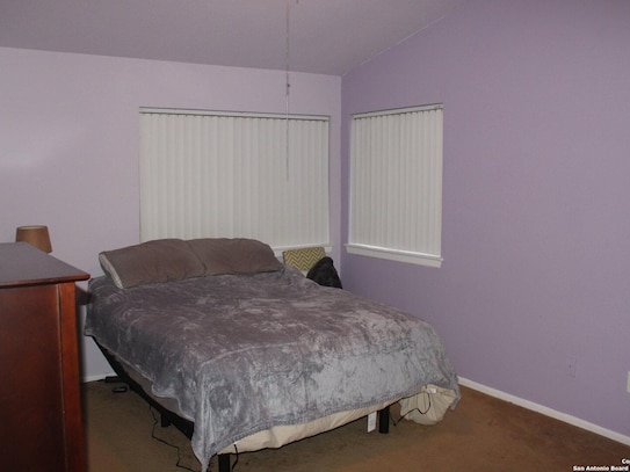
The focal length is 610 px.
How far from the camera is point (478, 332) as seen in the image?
13.7ft

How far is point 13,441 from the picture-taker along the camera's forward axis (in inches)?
55.2

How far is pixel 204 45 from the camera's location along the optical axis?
428 centimetres

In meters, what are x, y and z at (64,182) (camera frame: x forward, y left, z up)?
(4.08, 1.70, 0.36)

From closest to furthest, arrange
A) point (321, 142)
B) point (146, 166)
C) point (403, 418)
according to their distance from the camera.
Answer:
point (403, 418), point (146, 166), point (321, 142)

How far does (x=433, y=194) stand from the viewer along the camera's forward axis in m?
4.53

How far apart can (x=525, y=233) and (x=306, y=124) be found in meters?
2.17

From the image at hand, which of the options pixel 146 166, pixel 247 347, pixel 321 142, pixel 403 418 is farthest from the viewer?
pixel 321 142

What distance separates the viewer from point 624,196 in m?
3.27

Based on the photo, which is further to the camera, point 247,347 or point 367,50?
point 367,50

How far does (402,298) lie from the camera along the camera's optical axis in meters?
4.79

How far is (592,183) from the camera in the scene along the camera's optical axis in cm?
342

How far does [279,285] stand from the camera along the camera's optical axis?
4.16 m

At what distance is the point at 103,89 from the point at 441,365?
9.45ft

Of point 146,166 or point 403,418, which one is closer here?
point 403,418

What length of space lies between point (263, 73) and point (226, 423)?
3130mm

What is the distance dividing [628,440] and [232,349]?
2.19 metres

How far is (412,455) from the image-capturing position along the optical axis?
3.15 metres

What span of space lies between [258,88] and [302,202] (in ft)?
3.35

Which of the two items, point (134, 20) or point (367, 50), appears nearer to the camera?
point (134, 20)

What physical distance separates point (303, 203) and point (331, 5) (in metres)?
1.79

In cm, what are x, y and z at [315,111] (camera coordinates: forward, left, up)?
(517, 0, 105)

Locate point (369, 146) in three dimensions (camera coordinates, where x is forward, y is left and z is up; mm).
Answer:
(5082, -452, 743)
